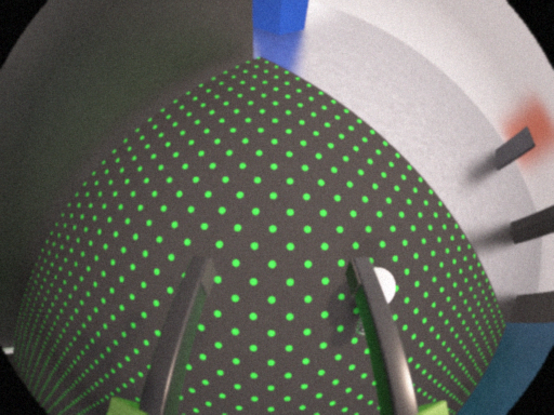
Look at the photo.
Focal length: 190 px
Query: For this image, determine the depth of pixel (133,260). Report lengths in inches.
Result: Approximately 8.4 in
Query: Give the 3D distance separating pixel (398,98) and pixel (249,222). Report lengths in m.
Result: Approximately 2.046 m
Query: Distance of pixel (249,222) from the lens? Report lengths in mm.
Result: Approximately 241 mm
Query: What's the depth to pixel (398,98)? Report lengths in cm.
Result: Approximately 142.8 cm
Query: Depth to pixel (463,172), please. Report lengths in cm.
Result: Approximately 123.2 cm
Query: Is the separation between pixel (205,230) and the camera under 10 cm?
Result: No
